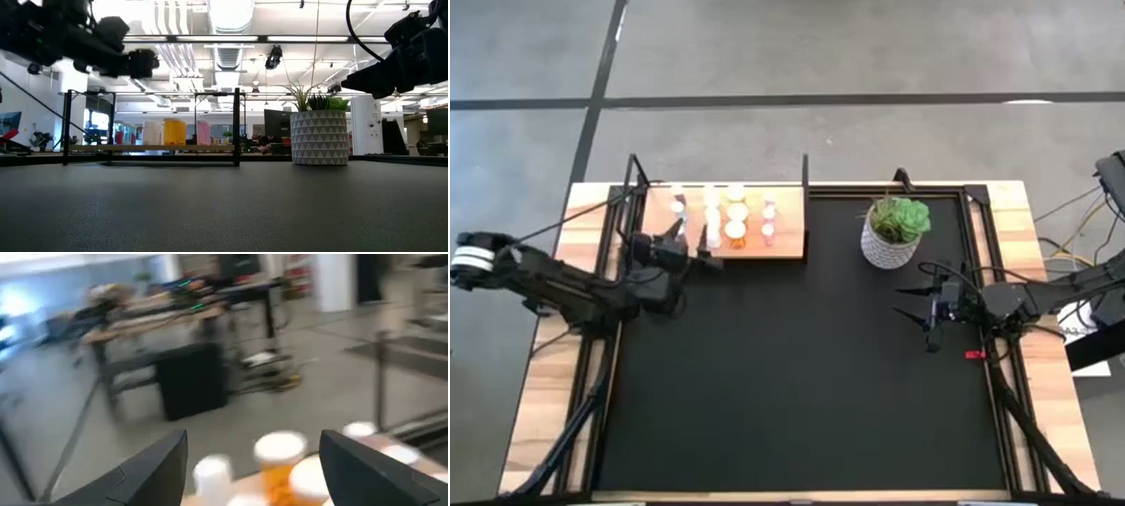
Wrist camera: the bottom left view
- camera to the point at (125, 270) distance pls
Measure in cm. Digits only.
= 401.9
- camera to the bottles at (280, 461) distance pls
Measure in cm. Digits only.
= 25.6
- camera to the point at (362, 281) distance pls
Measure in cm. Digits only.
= 460.7
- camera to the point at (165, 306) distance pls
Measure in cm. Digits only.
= 307.2
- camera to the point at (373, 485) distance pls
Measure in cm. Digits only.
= 7.3
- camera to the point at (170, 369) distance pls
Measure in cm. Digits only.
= 250.4
